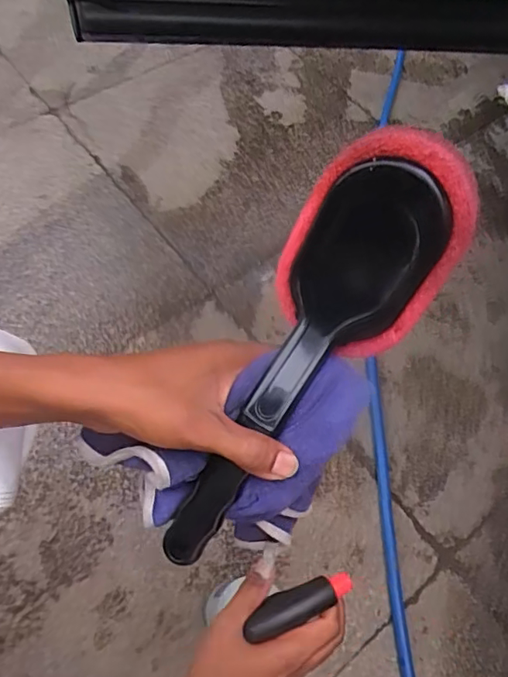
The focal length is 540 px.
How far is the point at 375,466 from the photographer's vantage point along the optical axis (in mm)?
736

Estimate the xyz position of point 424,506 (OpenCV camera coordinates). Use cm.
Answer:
(22.7, 22.4, 71.8)

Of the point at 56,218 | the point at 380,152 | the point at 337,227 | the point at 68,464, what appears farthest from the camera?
the point at 56,218

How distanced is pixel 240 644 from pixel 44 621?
331mm

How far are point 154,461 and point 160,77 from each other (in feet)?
3.175

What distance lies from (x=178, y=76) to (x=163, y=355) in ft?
3.075

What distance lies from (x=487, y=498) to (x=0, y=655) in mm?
626

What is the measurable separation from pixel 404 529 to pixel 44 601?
1.478 feet

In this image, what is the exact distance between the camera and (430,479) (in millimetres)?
735

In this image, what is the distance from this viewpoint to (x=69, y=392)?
0.980ft

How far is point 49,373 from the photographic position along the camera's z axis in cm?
29.9

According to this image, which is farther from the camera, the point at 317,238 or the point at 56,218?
the point at 56,218

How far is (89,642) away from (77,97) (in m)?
0.931

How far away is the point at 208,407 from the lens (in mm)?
308

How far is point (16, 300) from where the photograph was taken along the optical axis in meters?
0.823

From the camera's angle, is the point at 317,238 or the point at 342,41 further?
the point at 342,41

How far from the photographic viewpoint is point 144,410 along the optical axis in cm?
29.7

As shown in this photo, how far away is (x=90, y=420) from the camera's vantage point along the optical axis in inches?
12.46

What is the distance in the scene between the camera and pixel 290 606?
415 millimetres

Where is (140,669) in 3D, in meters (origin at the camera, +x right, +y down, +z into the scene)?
(-0.126, 0.369, 0.602)

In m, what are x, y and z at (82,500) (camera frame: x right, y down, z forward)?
(-0.219, 0.206, 0.691)

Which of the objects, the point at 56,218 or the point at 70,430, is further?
the point at 56,218

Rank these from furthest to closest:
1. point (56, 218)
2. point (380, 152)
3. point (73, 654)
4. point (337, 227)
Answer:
point (56, 218), point (73, 654), point (337, 227), point (380, 152)
